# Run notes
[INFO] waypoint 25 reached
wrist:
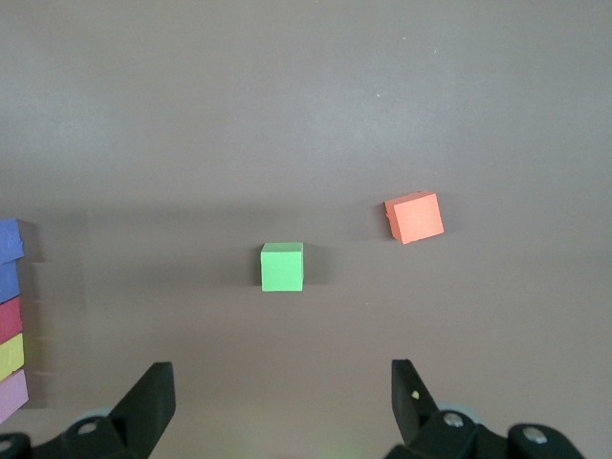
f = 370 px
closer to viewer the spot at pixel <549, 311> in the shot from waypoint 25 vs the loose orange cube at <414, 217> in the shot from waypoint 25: the loose orange cube at <414, 217> in the shot from waypoint 25
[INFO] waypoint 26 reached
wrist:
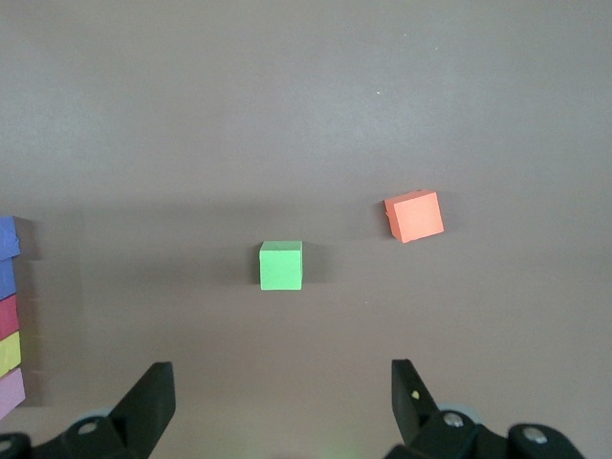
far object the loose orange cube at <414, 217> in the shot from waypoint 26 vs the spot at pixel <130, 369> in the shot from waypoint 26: the spot at pixel <130, 369> in the shot from waypoint 26
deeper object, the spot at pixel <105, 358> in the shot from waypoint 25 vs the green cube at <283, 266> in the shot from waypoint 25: the spot at pixel <105, 358> in the shot from waypoint 25
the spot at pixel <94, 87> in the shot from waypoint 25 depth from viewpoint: 54.1 centimeters
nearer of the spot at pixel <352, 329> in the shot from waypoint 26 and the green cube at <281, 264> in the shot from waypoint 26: the green cube at <281, 264> in the shot from waypoint 26
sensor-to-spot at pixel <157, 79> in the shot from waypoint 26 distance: 53.4 centimeters
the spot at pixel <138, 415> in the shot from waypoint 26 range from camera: 11.7 centimeters
